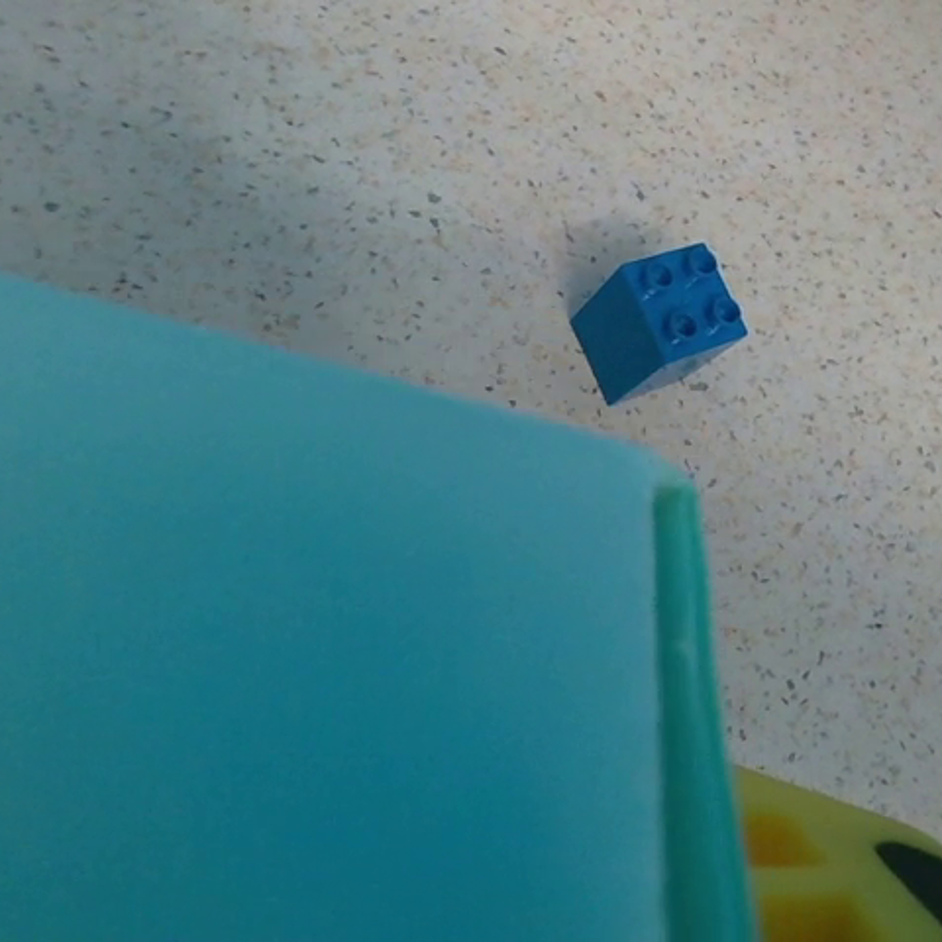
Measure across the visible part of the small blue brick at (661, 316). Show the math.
Physical size: about 4.7 cm
Edges: (585, 350), (727, 287)
Size in pixels = sqrt((727 - 585)^2 + (350 - 287)^2) = 155 px
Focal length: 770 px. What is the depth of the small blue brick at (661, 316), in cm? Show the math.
Distance = focal length * physical size / size in pixels = 770 * 4.7 / 155 = 23.3 cm
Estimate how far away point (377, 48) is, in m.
0.257
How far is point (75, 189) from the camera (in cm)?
21.3
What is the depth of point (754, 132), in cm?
30.5
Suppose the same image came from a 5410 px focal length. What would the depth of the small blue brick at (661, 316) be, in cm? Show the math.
Distance = focal length * physical size / size in pixels = 5410 * 4.7 / 155 = 164.0 cm
